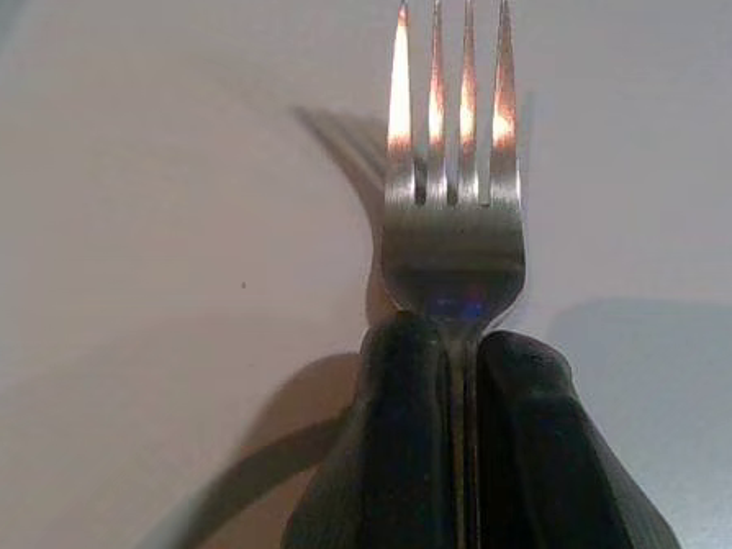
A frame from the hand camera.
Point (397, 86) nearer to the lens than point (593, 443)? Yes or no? No
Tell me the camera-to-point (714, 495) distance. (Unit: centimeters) 9.9 centimetres
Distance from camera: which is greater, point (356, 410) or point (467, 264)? Point (467, 264)
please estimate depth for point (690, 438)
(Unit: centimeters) 10.4 centimetres
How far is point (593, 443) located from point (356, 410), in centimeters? 2.7 centimetres
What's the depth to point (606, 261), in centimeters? 12.0 centimetres
